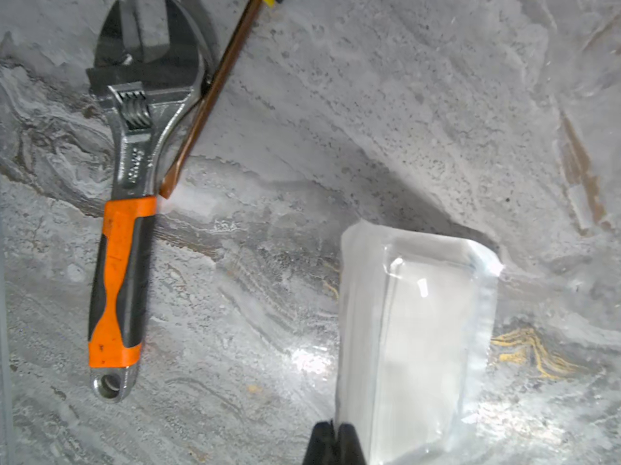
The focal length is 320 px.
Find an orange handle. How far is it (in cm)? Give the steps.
Location: (125, 248)
Opposite edges: (112, 367), (128, 199)
Size in the image = √((128 - 112)² + (367 - 199)²) = 169 px
Physical size ≈ 9.1 cm
Distance from the camera = focal length · physical size / size in the image = 320 · 9.1 / 169 = 17.2 cm
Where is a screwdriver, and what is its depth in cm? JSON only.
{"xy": [225, 67], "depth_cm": 14.7}
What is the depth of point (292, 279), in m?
0.169
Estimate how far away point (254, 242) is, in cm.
16.7
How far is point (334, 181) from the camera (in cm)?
15.5
